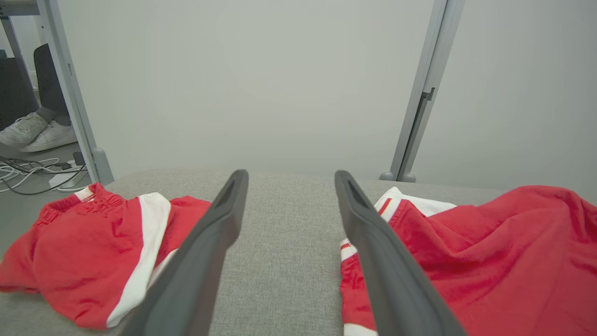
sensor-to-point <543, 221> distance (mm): 256
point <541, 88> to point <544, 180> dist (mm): 306
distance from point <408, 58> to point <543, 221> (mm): 459
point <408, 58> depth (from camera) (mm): 573
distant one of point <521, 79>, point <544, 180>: point <544, 180>
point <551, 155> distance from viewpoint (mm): 655
